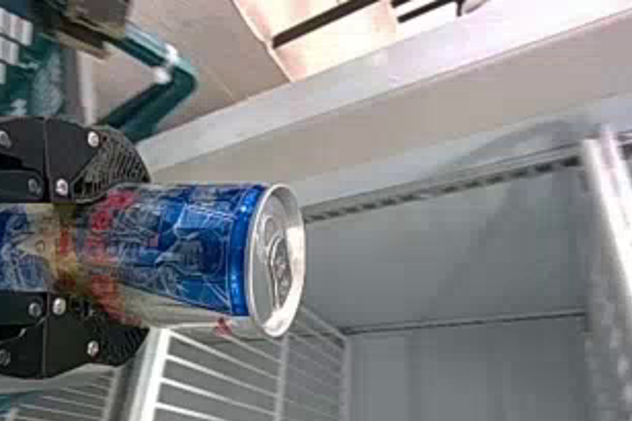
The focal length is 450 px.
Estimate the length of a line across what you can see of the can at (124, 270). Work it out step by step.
Physical size ≈ 4.7 cm
Endpoints: (124, 321), (126, 183)
Size in pixels = √((126 - 124)² + (321 - 183)²) = 138 px
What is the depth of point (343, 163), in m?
0.29
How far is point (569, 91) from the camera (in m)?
0.23
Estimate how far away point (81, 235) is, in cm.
14.4
